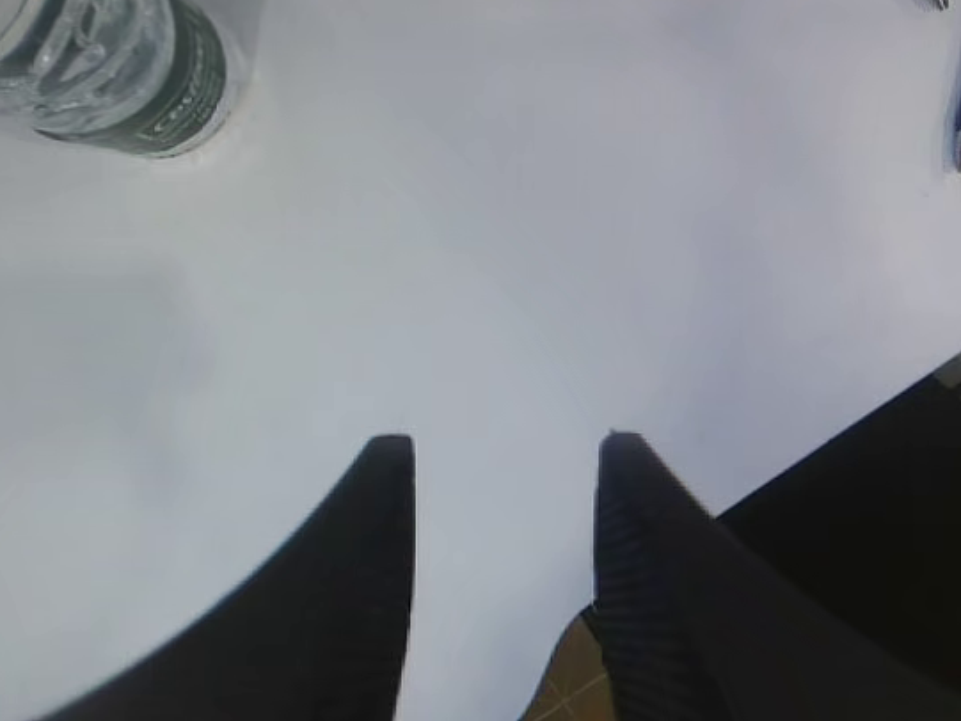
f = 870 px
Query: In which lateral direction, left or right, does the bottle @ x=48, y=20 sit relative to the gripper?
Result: left
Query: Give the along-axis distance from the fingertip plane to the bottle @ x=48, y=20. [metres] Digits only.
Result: 0.119
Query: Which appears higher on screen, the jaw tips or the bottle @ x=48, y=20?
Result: the bottle @ x=48, y=20
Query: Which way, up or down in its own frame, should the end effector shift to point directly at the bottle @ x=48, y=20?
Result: up
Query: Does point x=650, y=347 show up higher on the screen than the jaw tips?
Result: yes
